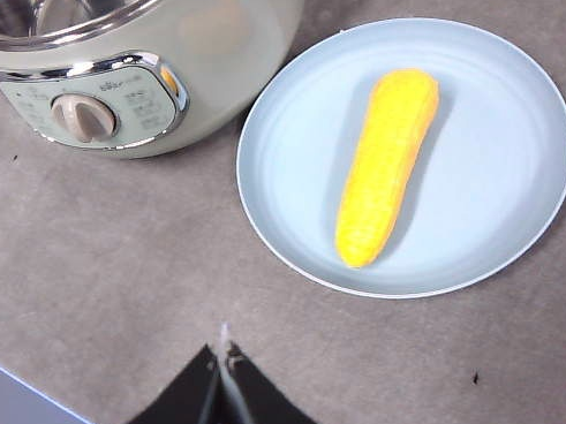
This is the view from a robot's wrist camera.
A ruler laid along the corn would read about 13.2 centimetres.
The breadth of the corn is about 3.4 centimetres.
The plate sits 32.5 centimetres from the camera.
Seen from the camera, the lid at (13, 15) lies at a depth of 39.2 centimetres.
